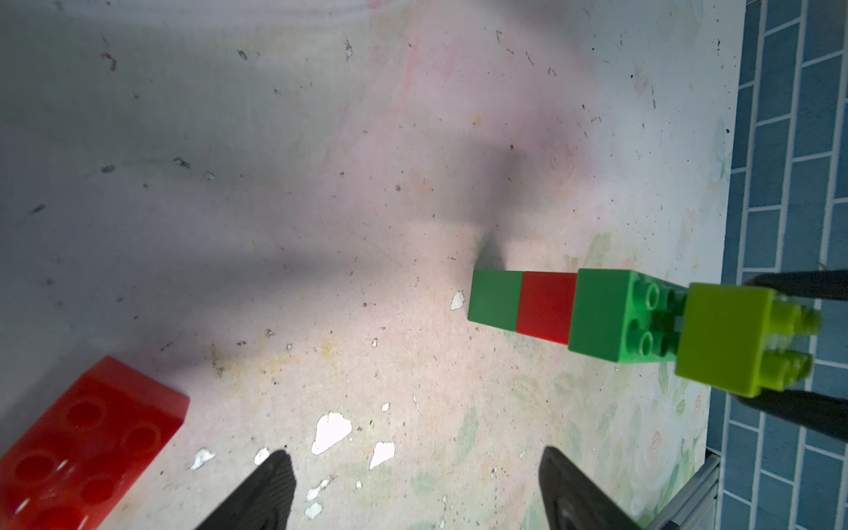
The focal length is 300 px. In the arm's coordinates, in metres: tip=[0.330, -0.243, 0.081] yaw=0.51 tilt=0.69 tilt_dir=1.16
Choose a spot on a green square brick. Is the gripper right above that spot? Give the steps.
Green square brick: at (496, 285)
Where the gripper would land: (343, 380)
Offset right in the image: about 0.083 m
Offset up in the image: about 0.043 m
Image right, in the arm's axes = (cos(yaw), sin(yaw)) = (cos(0.51), sin(0.51)) = (0.873, 0.488)
Image up, in the arm's axes = (-sin(yaw), cos(yaw)) = (-0.488, 0.873)
Move = offset right * image right + offset up * image up = 0.083 * (0.873, 0.488) + 0.043 * (-0.488, 0.873) = (0.051, 0.078) m
Target = tip + move = (0.330, -0.243) + (0.051, 0.078) = (0.381, -0.165) m
Distance to move = sqrt(0.051^2 + 0.078^2) = 0.093 m
Lined up (within 0.02 m)? 0.093 >= 0.02, so no
